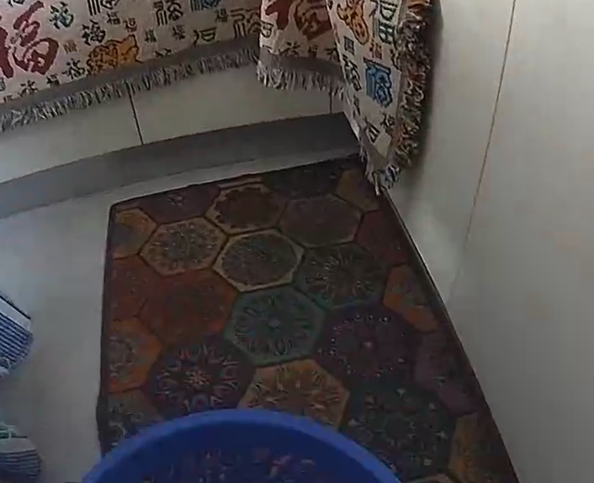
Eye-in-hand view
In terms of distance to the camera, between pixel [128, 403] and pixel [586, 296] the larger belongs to pixel [128, 403].
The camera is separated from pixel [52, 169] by 867 mm.
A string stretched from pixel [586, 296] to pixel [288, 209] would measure 585 mm.
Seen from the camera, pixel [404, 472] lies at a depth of 539 mm.
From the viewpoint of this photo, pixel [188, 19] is 736 mm away.
